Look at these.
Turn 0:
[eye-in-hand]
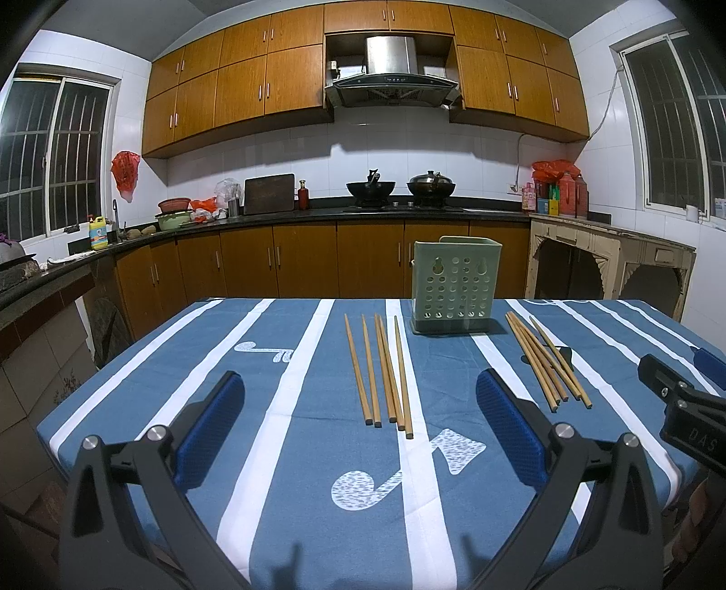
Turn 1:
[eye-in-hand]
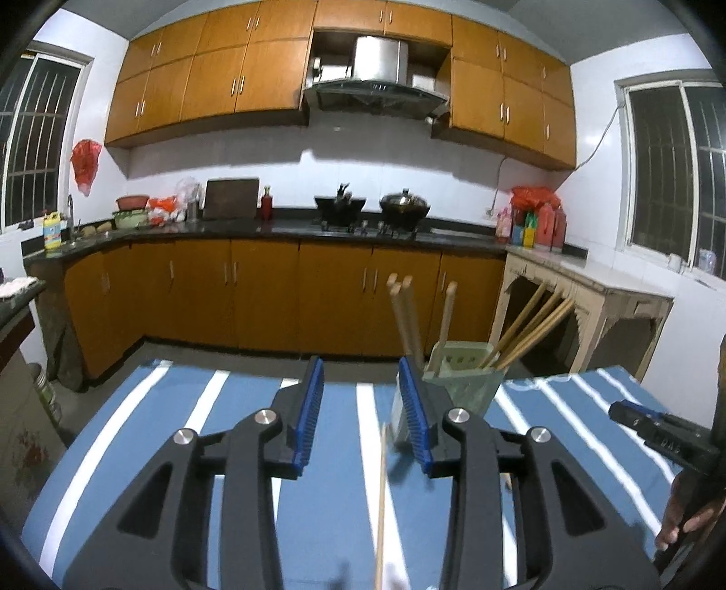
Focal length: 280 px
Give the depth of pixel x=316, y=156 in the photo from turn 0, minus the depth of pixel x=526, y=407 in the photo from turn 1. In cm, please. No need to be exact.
148 cm
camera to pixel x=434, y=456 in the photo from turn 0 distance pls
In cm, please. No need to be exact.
20 cm
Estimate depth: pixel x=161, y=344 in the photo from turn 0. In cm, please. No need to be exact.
37 cm
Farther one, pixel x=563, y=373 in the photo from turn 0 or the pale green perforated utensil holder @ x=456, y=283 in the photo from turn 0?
the pale green perforated utensil holder @ x=456, y=283 in the photo from turn 0
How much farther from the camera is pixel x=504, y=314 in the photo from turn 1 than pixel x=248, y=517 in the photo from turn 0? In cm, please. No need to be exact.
135 cm
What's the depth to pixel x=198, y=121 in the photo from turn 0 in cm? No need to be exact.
150 cm
